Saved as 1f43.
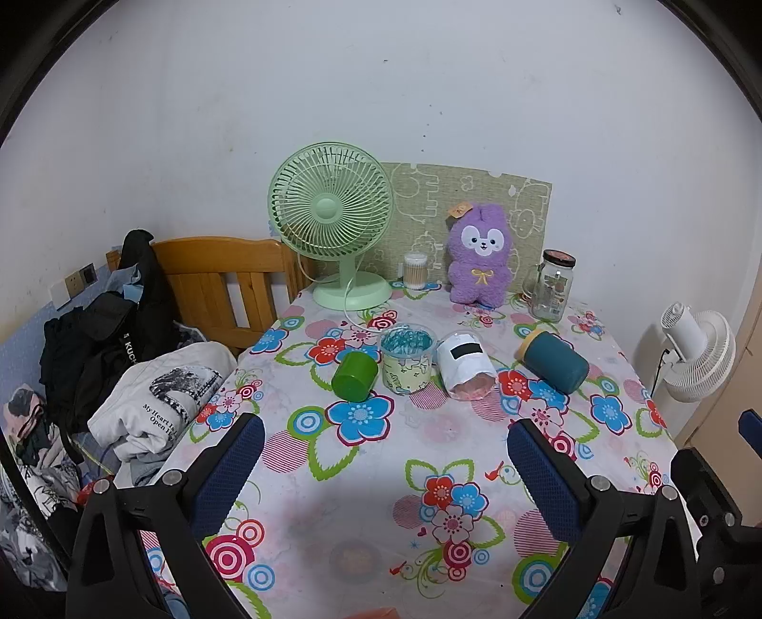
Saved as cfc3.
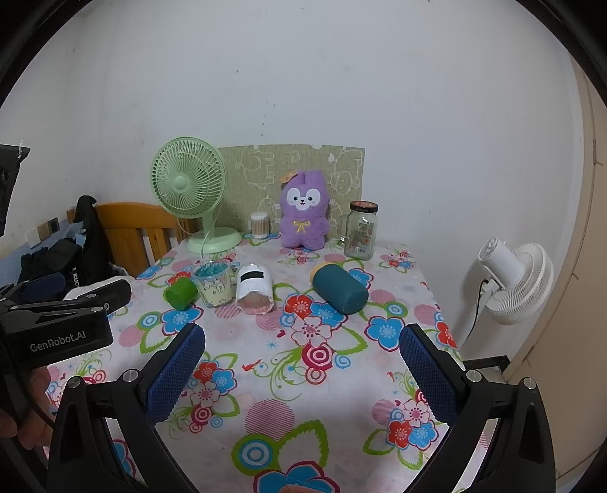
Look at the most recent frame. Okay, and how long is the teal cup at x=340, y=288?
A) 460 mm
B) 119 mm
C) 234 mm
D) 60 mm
B
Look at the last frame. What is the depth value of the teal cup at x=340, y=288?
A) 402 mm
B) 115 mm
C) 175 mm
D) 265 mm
A
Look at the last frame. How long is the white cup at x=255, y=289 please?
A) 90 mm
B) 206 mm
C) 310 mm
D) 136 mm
A
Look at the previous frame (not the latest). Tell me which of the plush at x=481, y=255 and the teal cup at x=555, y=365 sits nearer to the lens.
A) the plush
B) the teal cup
B
